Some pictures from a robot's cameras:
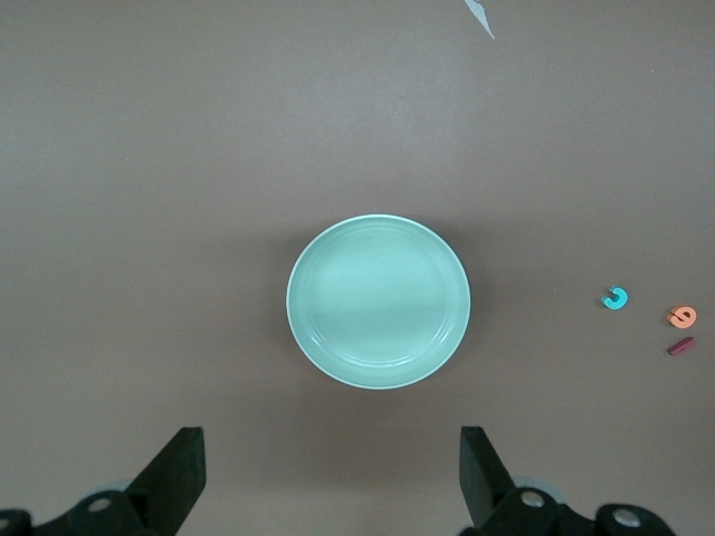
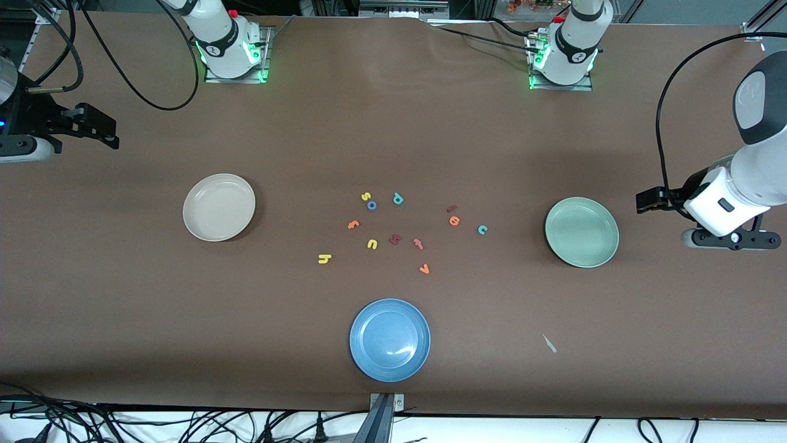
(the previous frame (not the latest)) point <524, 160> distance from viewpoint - 44.7 cm
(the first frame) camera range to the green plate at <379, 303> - 48.7 cm
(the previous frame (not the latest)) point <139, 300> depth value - 50.3 cm
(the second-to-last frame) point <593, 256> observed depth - 46.8 cm
